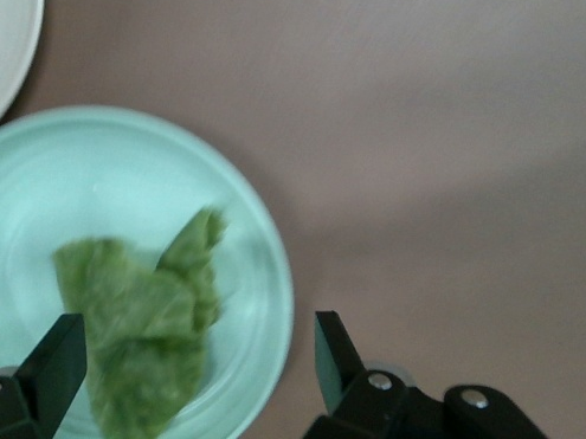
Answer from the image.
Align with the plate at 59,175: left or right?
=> left
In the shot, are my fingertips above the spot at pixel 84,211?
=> no
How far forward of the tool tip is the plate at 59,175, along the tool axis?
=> 7.9 cm
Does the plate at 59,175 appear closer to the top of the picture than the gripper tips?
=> yes
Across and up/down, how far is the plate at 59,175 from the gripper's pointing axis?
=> left 7.7 cm, up 4.1 cm
